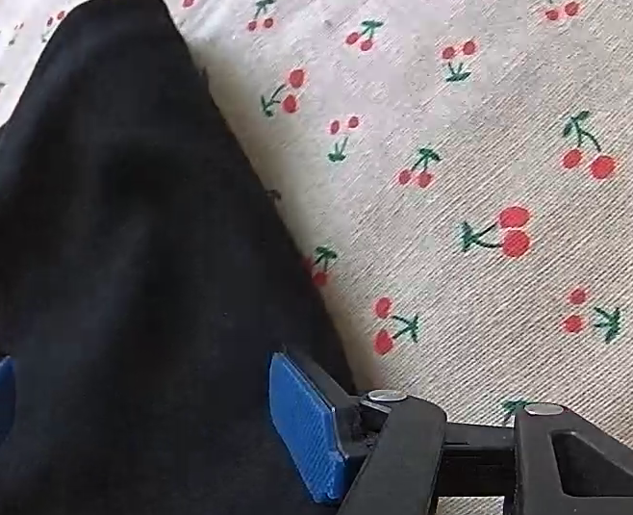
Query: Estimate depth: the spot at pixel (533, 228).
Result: 16.8 cm
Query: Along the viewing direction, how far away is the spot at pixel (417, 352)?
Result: 17.9 cm
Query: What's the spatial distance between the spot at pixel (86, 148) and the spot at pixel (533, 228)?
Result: 12.2 cm
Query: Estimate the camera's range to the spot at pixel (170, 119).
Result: 18.6 cm
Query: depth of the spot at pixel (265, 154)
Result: 22.5 cm
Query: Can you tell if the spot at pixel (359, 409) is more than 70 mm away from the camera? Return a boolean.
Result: True
